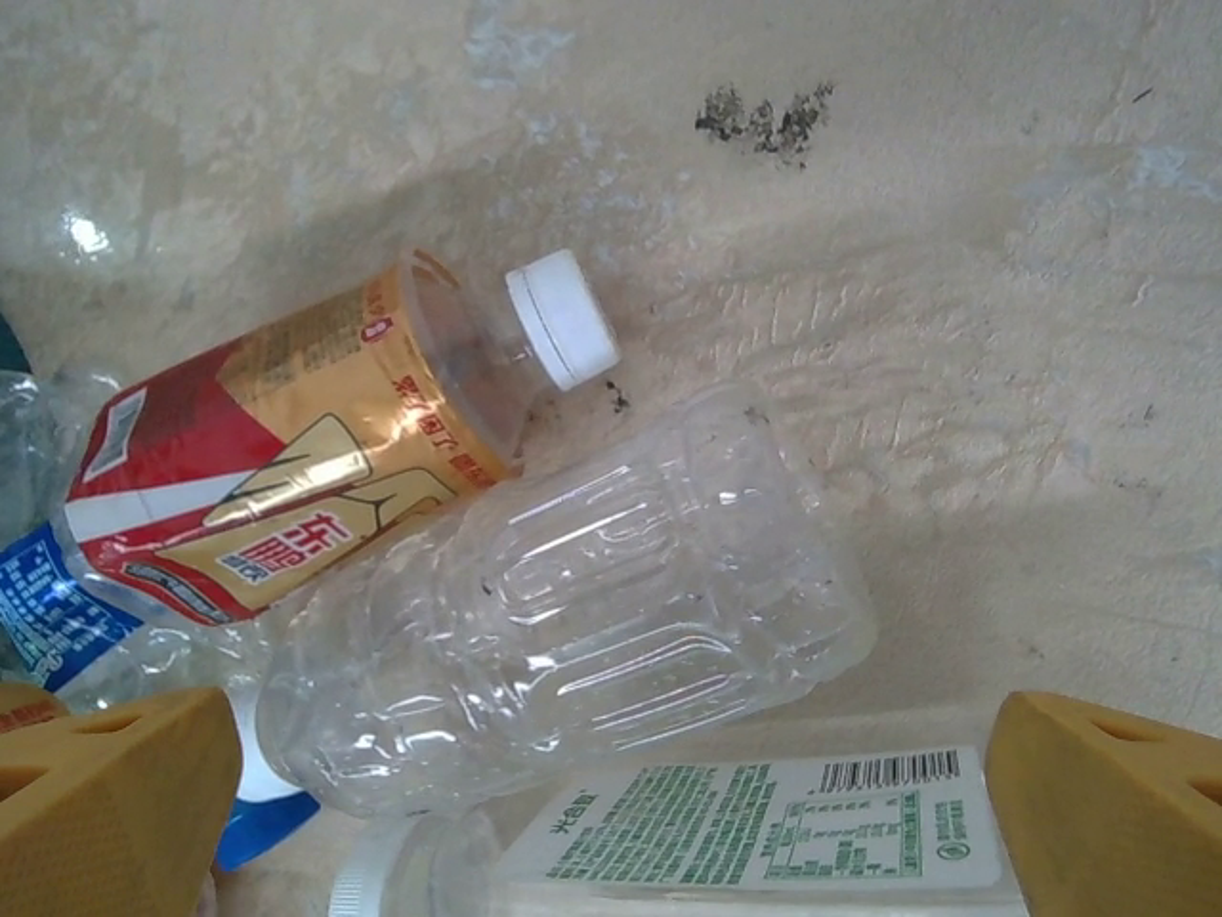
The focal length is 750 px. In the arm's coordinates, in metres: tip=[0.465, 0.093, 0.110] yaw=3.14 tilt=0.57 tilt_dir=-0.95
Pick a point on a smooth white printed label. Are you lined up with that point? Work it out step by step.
Smooth white printed label: pixel (881, 822)
Going straight down, the gripper lands at: (688, 649)
Offset right in the picture ~ 0.031 m
Offset up in the picture ~ -0.037 m
Picture right, in the arm's axes = (cos(yaw), sin(yaw)) = (cos(3.14), sin(3.14)) = (-1.000, 0.002)
Picture up, in the arm's axes = (-sin(yaw), cos(yaw)) = (-0.002, -1.000)
Move = offset right * picture right + offset up * picture up = 0.031 * (-1.000, 0.002) + (-0.037) * (-0.002, -1.000) = (-0.031, 0.037) m
Goal = tip + move = (0.465, 0.093) + (-0.031, 0.037) = (0.434, 0.130) m
Length of the move = sqrt((-0.031)**2 + 0.037**2) = 0.048 m
Lined up (within 0.02 m)? 0.048 >= 0.02, so no
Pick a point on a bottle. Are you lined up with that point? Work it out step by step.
Bottle: pixel (638, 597)
Going straight down, the gripper lands at: (688, 649)
Offset right in the picture ~ -0.008 m
Offset up in the picture ~ 0.008 m
Picture right, in the arm's axes = (cos(yaw), sin(yaw)) = (cos(3.14), sin(3.14)) = (-1.000, 0.002)
Picture up, in the arm's axes = (-sin(yaw), cos(yaw)) = (-0.002, -1.000)
Move = offset right * picture right + offset up * picture up = -0.008 * (-1.000, 0.002) + 0.008 * (-0.002, -1.000) = (0.008, -0.008) m
Goal = tip + move = (0.465, 0.093) + (0.008, -0.008) = (0.473, 0.085) m
Length of the move = sqrt(0.008**2 + (-0.008)**2) = 0.011 m
Lined up (within 0.02 m)? 0.011 < 0.02, so yes
